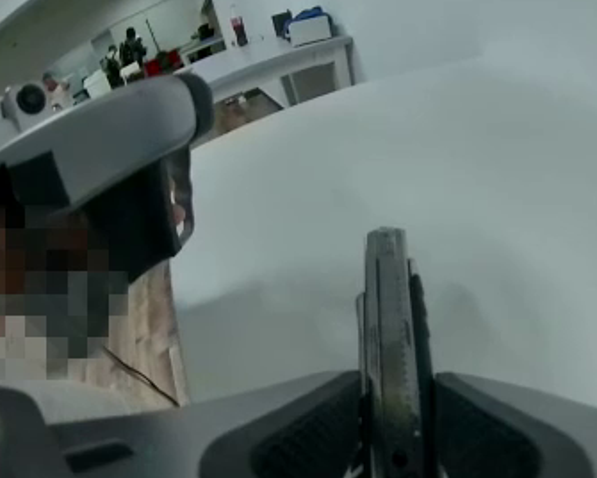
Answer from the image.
> Do you see a knife anywhere? True or false?
true
